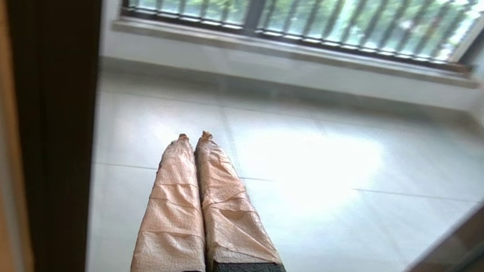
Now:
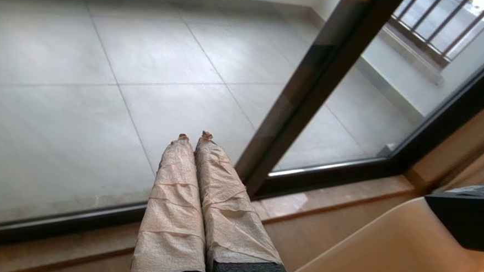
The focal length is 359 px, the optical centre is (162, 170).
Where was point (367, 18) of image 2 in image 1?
out of view
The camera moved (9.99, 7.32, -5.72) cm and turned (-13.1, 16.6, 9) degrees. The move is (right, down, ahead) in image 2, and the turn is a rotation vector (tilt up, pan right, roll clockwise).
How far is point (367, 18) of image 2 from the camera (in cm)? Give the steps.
In image 1: out of view, so can't triangulate
Depth by eye ≈ 77.3 cm
